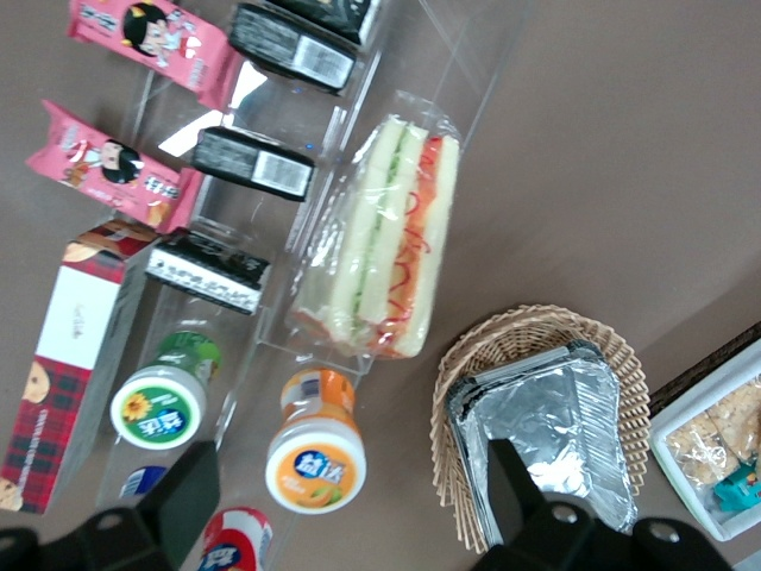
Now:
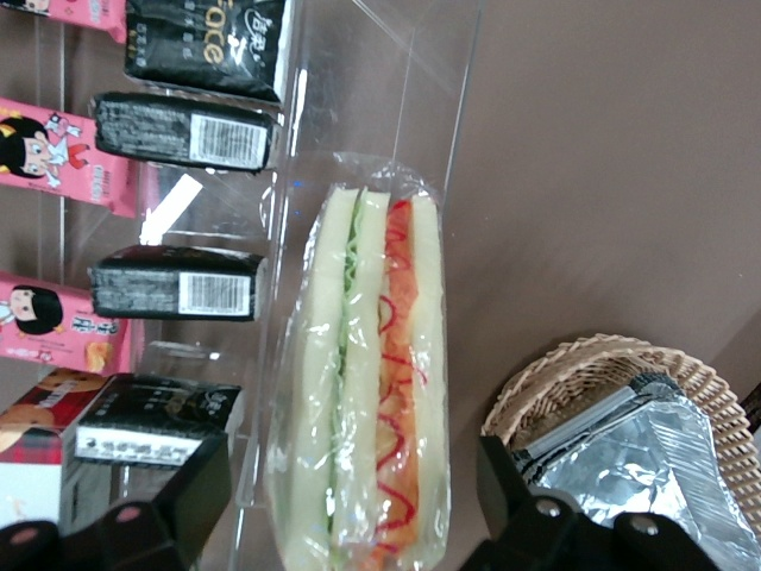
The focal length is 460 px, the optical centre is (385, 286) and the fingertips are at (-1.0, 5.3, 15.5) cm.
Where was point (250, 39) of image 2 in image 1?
out of view
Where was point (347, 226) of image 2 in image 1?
[395, 143]
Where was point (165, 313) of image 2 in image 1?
[241, 178]
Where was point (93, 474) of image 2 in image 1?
[129, 308]
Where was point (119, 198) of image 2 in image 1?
[208, 90]
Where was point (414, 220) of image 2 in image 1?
[442, 151]
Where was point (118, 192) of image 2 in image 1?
[209, 84]
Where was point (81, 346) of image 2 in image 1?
[146, 202]
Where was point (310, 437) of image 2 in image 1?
[352, 256]
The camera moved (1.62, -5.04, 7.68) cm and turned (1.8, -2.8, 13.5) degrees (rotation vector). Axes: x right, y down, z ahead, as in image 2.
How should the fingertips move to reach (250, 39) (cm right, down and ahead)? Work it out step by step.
Same point in image 1: out of view, so can't triangulate
Estimated depth ≈ 21.5 cm
Right of the camera ≈ -6.4 cm
Down from the camera ≈ -11.7 cm
From the fingertips = (right, down, depth) − fingertips = (-6.4, -11.7, 21.5) − (-1.0, 5.3, 15.5) = (-5.4, -17.0, 6.0) cm
Would the fingertips close on that exact spot? no
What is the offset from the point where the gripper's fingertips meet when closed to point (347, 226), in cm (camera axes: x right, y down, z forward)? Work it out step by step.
Same point in image 1: (395, 143)
Lens distortion: small
Corrected for the turn = (395, 143) rotated by (-1.8, 2.8, -13.5) degrees = (385, 157)
Disparity in y = 157 − 226 = -69 px
Pixels from centre = 157 − 286 = -129 px
Depth = (focal length × move down − pixels from centre × move ahead) ÷ disparity = (460 × (-5.04) − (-129) × 7.68) ÷ (-69) = (-2318.4 − (-990.72)) ÷ (-69) = -1327.68 ÷ (-69) = 19.2 cm
Right of the camera = (x − centre x) × depth ÷ focal length = (347 − 385) × 19.2 ÷ 460 = -1.6 cm
Down from the camera = (y − centre y) × depth ÷ focal length = (226 − 286) × 19.2 ÷ 460 = -2.5 cm
From the fingertips = (right, down, depth) − fingertips = (-1.6, -2.5, 19.2) − (-1.0, 5.3, 15.5) = (-0.6, -7.8, 3.7) cm
Would the fingertips close on that exact spot? no
